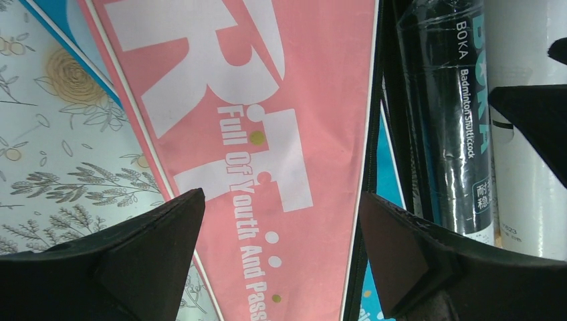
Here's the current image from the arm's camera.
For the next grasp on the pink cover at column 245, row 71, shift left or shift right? The pink cover at column 245, row 71 lies to the gripper's left.
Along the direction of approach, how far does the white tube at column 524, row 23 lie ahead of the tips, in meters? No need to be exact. Counting only the direction the gripper points, the white tube at column 524, row 23 is ahead of the jaw tips by 0.17 meters.
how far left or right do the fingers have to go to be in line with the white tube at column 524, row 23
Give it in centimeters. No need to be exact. Seen from the wrist camera, the white tube at column 524, row 23 is offset from the fingertips by 21 centimeters to the right.
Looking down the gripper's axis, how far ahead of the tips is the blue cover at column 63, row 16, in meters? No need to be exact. For the fingertips to be even with the blue cover at column 63, row 16, the arm must advance 0.11 meters.
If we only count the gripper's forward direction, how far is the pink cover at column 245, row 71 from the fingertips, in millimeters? The axial distance from the jaws to the pink cover at column 245, row 71 is 95 millimeters.
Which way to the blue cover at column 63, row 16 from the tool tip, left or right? Relative to the gripper, the blue cover at column 63, row 16 is on the left.
